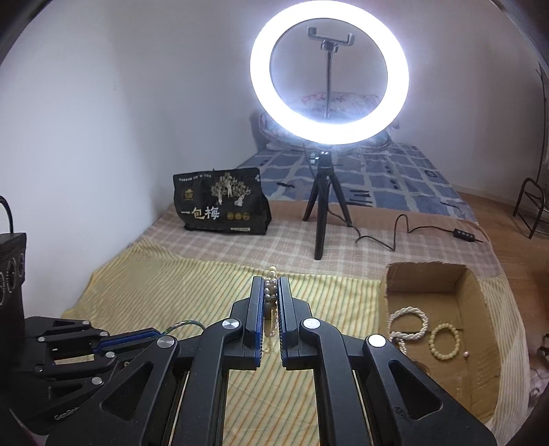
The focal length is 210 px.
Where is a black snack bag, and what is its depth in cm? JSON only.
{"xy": [227, 202], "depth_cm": 46.8}
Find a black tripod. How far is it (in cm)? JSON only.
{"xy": [325, 177], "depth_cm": 37.5}
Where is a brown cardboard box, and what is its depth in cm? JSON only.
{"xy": [446, 291], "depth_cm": 25.8}
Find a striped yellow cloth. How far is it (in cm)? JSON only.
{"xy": [149, 287], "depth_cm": 36.3}
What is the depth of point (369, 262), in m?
0.36
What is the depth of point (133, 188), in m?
0.49
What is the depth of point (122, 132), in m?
0.42
